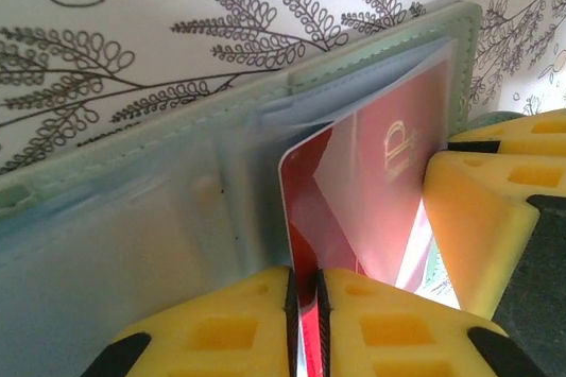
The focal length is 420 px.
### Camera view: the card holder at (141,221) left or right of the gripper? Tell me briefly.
To center on the card holder at (141,221), the arm must translate left.

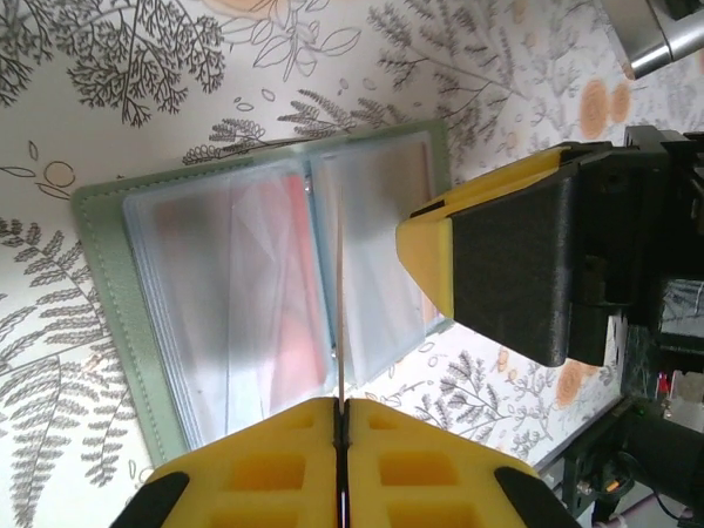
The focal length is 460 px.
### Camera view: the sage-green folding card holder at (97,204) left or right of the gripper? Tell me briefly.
To center on the sage-green folding card holder at (97,204), the arm must translate left.

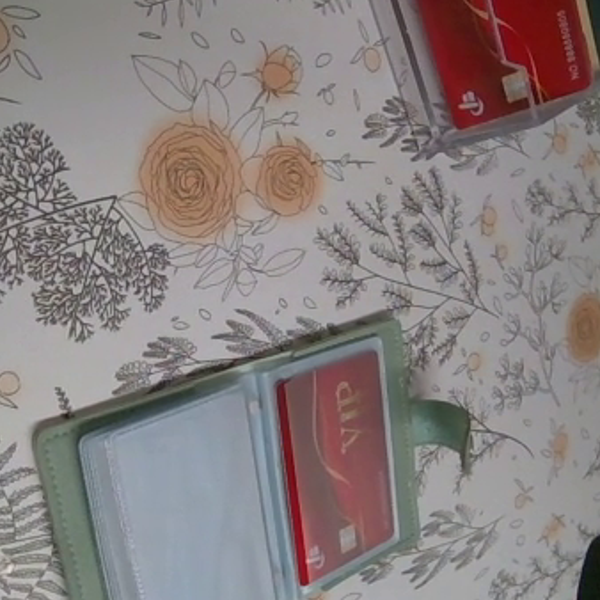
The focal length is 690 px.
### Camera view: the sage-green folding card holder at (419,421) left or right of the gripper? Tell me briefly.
To center on the sage-green folding card holder at (419,421), the arm must translate right.

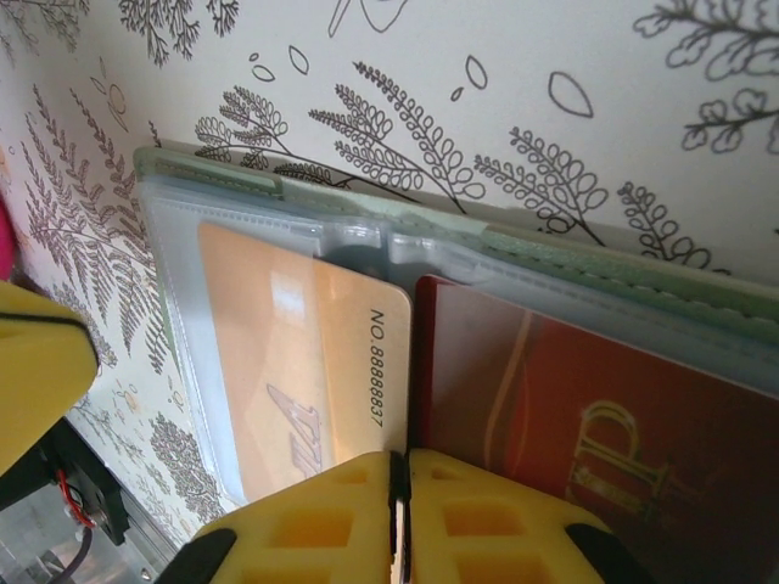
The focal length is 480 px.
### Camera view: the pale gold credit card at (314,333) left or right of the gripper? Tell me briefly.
To center on the pale gold credit card at (314,333), the arm must translate left.

